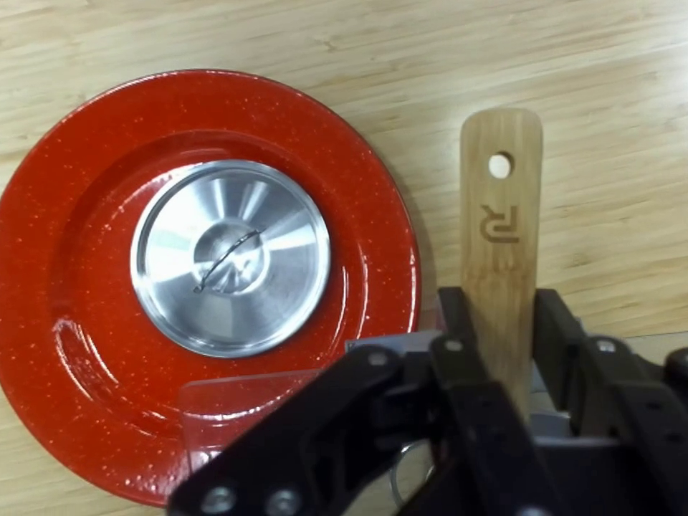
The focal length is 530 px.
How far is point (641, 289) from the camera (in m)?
0.325
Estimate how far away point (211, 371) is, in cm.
32.2
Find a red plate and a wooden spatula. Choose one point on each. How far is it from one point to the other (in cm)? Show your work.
Red plate: pixel (94, 371), depth ≈ 31.8 cm
Wooden spatula: pixel (502, 131), depth ≈ 15.4 cm
Gap in the image plane ≈ 24.1 cm
Depth gap = 31.8 - 15.4 = 16.4 cm
Straight-line distance = √(gap in the image plane² + depth gap²) = √(24.1² + 16.4²) = 29.2 cm
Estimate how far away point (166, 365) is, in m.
0.322
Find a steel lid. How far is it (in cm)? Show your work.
Position in the image: (231, 248)
Opposite edges: (173, 340), (286, 176)
Size in the image = √((286 - 173)² + (340 - 176)²) = 199 px
True size ≈ 11.9 cm
Distance = focal length × true size / size in the image = 530 × 11.9 / 199 = 31.7 cm
